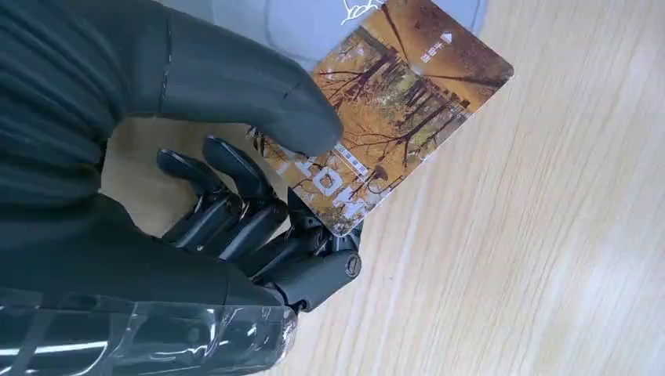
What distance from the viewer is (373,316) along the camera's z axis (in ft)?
0.641

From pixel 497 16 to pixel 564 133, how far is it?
80 mm

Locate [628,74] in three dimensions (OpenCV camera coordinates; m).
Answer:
(0.175, -0.068, 0.199)

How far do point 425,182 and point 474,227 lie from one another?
0.043 metres

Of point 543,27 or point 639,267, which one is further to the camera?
point 639,267

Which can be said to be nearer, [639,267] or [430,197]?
[430,197]

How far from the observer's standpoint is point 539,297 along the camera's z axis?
221 millimetres

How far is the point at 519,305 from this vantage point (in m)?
0.219

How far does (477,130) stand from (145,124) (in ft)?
0.545

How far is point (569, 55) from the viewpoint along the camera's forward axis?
187 millimetres

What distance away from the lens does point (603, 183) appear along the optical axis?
8.37 inches

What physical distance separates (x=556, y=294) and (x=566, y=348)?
0.048 m

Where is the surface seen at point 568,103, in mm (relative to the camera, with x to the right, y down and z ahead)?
(136, -50, 194)

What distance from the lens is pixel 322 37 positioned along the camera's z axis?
13.3 centimetres

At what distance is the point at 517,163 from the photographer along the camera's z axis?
0.637 feet

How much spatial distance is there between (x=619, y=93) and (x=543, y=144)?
5.8 centimetres

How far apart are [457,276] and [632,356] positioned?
17.8 centimetres

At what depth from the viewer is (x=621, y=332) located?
0.247 m

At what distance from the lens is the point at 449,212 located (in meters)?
0.191

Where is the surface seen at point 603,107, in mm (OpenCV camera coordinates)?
(161, -49, 200)
